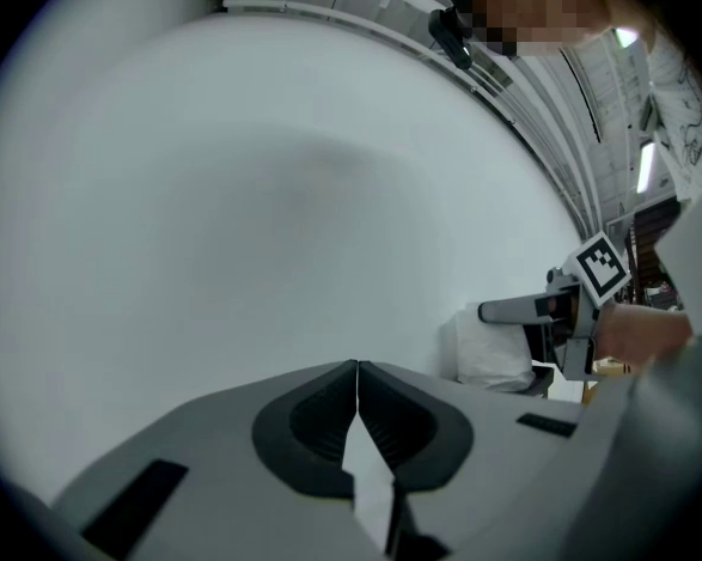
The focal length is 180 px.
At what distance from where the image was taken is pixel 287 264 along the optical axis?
0.169 m

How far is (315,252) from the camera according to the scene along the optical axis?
18.1cm

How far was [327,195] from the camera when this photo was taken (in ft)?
0.645

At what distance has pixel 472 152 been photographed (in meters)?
0.336

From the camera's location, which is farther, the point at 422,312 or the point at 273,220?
the point at 422,312

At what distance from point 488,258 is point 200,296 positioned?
41.8cm

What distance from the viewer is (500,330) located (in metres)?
0.184

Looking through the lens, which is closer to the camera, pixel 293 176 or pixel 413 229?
pixel 293 176

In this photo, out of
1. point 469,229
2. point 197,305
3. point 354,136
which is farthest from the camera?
point 469,229

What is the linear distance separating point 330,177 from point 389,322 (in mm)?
186

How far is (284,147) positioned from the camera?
0.190 m

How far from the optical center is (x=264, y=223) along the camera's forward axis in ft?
0.552

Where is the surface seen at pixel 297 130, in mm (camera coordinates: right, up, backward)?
(-76, 207, -201)

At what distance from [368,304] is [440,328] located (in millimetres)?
108

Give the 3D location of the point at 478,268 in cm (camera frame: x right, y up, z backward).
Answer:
(21.6, 1.9, -26.6)

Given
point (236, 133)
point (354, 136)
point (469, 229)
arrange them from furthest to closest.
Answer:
point (469, 229)
point (354, 136)
point (236, 133)

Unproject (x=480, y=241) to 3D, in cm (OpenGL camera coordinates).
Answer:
(23.5, 7.1, -28.3)

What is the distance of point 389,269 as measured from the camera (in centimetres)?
20.6

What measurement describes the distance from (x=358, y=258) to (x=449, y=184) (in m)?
0.244

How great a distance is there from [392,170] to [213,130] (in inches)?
10.25

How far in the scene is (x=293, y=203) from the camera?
0.181 meters

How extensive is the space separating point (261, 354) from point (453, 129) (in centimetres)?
58.6

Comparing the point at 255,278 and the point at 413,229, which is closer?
the point at 255,278
